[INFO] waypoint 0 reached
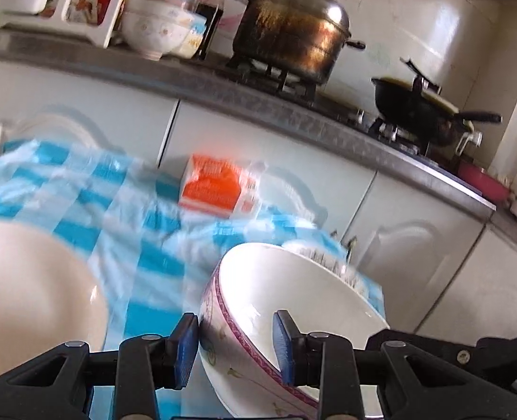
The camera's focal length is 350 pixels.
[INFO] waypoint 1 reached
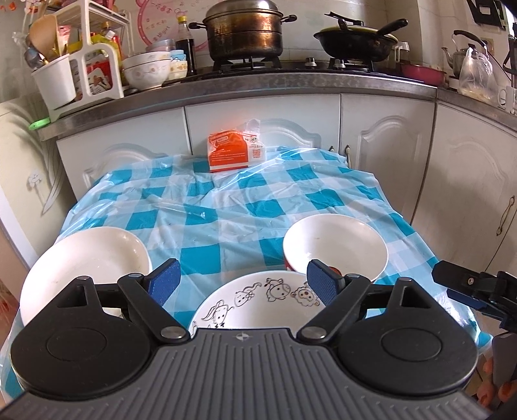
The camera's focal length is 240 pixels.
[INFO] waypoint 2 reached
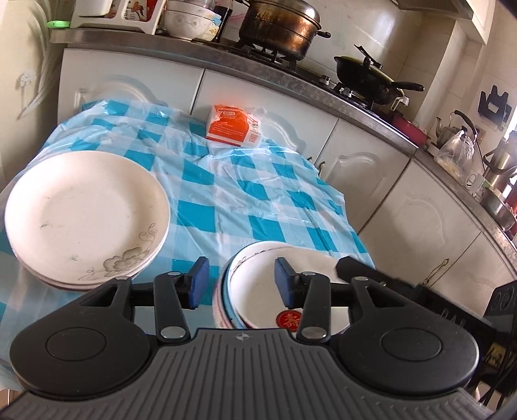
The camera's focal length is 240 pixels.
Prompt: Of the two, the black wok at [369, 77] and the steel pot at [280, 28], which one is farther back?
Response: black wok

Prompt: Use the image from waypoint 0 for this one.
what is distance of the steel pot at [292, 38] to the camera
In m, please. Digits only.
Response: 0.679

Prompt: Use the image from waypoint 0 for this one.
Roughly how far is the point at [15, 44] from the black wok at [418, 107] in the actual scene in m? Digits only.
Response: 0.867

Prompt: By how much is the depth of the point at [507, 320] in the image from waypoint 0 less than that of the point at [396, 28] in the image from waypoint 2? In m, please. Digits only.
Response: 0.191

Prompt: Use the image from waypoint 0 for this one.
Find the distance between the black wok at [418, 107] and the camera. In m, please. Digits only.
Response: 0.785

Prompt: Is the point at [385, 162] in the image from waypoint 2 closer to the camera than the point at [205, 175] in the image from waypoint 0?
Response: No.

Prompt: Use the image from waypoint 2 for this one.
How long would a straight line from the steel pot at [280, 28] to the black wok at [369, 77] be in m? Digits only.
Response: 0.359

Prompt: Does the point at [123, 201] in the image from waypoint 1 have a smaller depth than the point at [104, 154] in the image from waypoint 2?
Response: No.

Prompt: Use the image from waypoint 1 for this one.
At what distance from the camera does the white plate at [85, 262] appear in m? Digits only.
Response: 0.250

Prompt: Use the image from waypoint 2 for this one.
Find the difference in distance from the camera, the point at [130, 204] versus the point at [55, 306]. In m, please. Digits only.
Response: 0.097

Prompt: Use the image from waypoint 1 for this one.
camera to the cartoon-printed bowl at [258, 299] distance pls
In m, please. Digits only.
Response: 0.193

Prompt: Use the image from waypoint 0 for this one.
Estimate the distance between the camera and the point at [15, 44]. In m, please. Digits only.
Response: 0.434

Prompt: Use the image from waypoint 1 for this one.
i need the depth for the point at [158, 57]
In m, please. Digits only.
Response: 0.451

